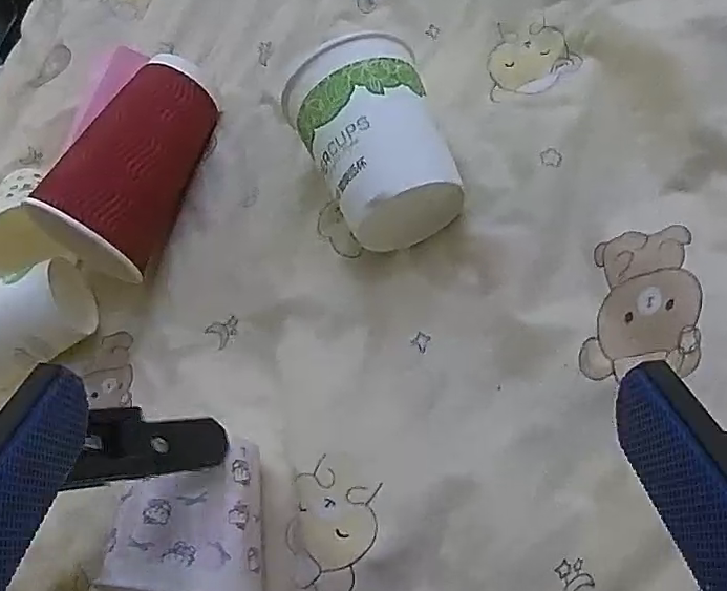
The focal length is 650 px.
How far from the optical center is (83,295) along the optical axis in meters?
0.382

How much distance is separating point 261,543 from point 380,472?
0.057 m

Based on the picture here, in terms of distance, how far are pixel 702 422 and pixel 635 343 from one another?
0.473 ft

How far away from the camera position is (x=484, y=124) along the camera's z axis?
0.305 metres

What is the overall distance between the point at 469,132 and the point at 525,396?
0.447 feet

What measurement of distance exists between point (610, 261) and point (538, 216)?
40 millimetres

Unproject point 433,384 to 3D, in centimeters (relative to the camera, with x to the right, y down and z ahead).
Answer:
(2.9, 3.7, 26.5)

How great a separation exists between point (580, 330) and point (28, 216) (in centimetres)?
31.8

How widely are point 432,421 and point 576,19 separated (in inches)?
8.22

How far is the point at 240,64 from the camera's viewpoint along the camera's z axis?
42.0 centimetres

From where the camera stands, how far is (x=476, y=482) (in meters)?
0.234

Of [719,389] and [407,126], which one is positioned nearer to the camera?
[719,389]

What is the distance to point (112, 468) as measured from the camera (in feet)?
0.570

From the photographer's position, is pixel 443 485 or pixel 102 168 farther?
pixel 102 168

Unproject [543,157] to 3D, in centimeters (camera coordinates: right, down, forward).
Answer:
(8.2, -6.1, 28.1)

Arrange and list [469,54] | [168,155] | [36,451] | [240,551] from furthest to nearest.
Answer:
[168,155] → [469,54] → [240,551] → [36,451]

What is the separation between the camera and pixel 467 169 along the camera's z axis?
300 mm

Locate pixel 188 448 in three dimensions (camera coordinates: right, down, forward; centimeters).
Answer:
(-6.1, 5.6, 22.1)

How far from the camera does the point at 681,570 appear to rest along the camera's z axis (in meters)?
0.181

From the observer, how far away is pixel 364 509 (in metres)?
0.246

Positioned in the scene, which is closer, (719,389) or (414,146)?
(719,389)

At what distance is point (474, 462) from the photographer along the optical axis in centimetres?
23.9

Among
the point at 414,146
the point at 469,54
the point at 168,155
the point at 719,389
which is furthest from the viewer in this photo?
the point at 168,155
